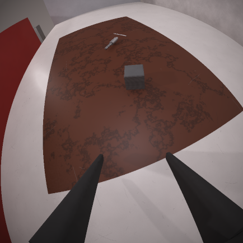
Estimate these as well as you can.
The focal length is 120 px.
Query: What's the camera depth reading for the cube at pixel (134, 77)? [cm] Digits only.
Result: 15.8
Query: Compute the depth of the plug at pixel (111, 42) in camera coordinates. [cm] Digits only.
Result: 26.2
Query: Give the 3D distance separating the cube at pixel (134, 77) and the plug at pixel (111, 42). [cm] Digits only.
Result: 17.5
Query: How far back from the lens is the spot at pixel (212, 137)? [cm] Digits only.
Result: 12.6
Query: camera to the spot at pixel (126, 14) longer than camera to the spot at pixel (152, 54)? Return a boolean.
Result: true
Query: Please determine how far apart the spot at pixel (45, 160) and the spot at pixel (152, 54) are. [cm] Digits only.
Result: 27.1
